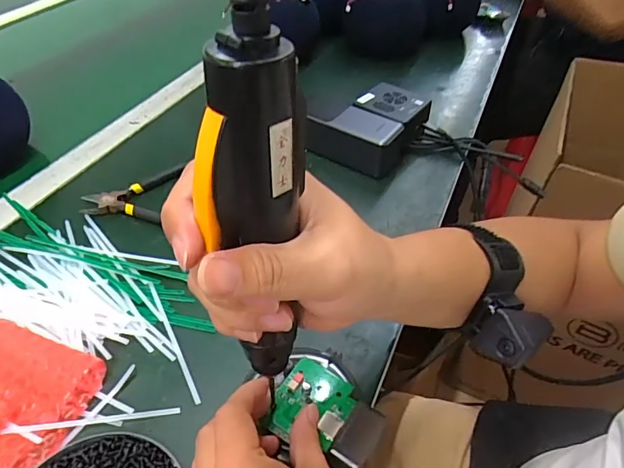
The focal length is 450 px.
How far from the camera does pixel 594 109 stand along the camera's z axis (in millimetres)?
913

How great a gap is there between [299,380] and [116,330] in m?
0.157

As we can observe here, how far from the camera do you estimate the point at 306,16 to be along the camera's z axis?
2.295 ft

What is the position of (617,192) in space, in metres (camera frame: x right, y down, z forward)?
(0.406, -0.055, 0.593)

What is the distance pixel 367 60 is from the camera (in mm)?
755

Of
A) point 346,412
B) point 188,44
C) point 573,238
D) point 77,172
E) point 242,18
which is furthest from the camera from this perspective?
point 188,44

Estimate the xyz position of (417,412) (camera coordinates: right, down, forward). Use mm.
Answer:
(112, 189, 470)

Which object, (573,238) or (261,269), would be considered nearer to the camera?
(261,269)

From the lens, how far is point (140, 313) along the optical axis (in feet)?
1.236

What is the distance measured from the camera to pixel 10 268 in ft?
1.331

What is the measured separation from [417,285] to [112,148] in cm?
44.6

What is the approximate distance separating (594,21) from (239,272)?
1.153 metres

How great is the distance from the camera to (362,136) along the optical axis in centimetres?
49.9

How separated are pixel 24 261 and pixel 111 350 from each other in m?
0.137

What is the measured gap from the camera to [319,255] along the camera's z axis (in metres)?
0.189

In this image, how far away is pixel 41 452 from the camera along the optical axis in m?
0.297

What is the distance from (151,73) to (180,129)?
37.5 cm

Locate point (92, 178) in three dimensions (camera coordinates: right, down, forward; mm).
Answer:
(-256, -65, 521)

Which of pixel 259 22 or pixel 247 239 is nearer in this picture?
pixel 259 22

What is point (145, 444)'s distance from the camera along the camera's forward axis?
29.0 cm

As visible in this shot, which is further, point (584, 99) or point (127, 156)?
point (584, 99)

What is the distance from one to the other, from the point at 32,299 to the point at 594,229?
0.475 meters

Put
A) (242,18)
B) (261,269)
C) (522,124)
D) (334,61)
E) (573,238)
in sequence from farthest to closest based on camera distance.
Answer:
1. (522,124)
2. (334,61)
3. (573,238)
4. (261,269)
5. (242,18)
